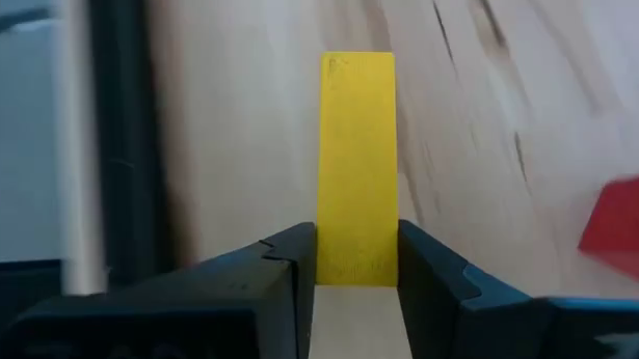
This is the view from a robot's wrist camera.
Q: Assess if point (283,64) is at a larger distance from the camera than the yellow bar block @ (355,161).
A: yes
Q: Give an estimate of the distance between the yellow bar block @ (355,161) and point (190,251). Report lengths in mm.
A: distance from the yellow bar block @ (355,161) to point (190,251) is roughly 78 mm
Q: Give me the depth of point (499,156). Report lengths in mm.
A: In camera coordinates, point (499,156) has a depth of 128 mm.
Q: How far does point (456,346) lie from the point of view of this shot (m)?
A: Point (456,346) has a depth from the camera of 0.07 m.
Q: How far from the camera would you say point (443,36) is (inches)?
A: The camera is separated from point (443,36) by 5 in.
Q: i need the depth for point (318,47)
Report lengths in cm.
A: Relative to the camera, point (318,47) sits at a depth of 14 cm.
